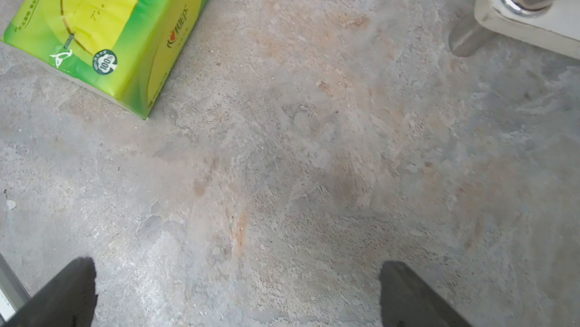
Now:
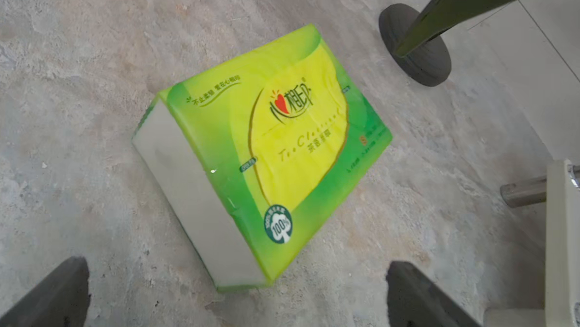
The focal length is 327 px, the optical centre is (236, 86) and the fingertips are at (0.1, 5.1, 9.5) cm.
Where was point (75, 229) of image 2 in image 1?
[53, 154]
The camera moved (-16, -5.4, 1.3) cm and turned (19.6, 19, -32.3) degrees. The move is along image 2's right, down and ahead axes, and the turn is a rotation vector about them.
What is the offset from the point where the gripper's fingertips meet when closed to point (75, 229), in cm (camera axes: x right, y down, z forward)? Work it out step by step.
In image 1: (53, 154)
Lens distortion: small
Corrected for the turn = (53, 154) rotated by (-19.6, -19, 32.3) degrees = (-207, 119)
Disparity in x = -207 − 75 = -282 px
Pixels from centre = -207 − 236 = -443 px
Depth = (focal length × move right − pixels from centre × move ahead) ÷ disparity = (327 × (-16) − (-443) × 1.3) ÷ (-282) = (-5232 − (-575.9)) ÷ (-282) = -4656.1 ÷ (-282) = 16.5 cm
Right of the camera ≈ -8.1 cm
Down from the camera ≈ 6.7 cm
Offset = (right, down, depth) − fingertips = (-8.1, 6.7, 16.5) − (0.1, 5.1, 9.5) = (-8.2, 1.6, 7.0) cm
Is that point where the fingertips would close? no
